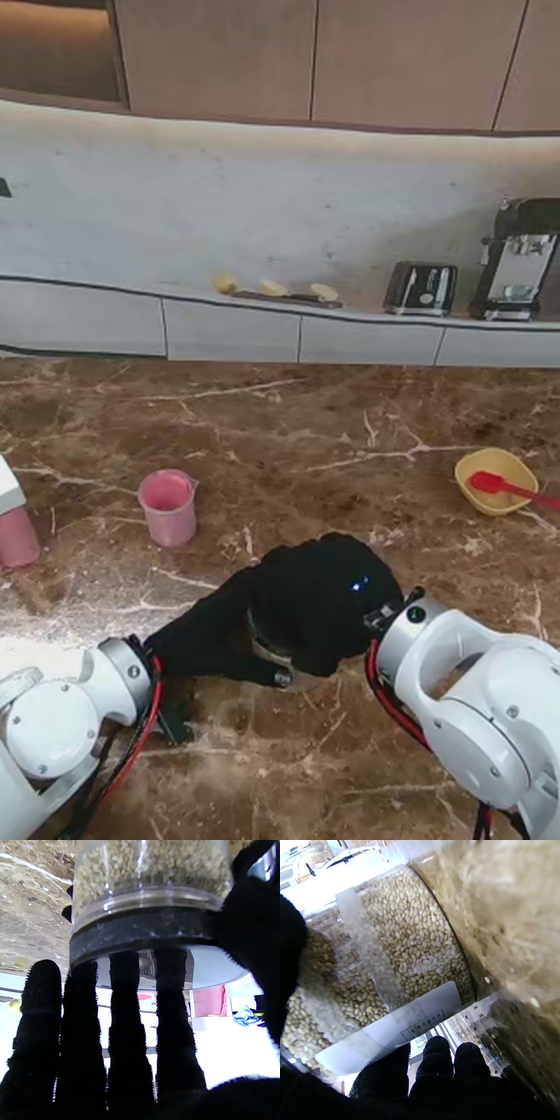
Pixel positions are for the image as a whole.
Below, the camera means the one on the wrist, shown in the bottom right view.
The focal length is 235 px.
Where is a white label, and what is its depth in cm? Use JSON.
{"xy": [403, 1021], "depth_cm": 9.0}
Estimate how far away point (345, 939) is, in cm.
8.5
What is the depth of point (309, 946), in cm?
8.2
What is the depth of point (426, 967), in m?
0.085
